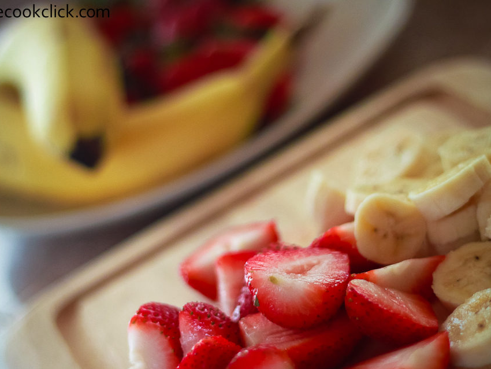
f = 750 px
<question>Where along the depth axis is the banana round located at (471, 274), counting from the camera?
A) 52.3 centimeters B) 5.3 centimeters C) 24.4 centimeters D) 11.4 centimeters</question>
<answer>C</answer>
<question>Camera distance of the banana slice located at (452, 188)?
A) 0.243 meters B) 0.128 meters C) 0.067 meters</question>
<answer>A</answer>
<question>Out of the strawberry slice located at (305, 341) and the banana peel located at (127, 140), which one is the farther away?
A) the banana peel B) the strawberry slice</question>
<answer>A</answer>
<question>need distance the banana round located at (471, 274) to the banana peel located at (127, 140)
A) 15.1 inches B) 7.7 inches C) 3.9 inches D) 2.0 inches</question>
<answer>B</answer>
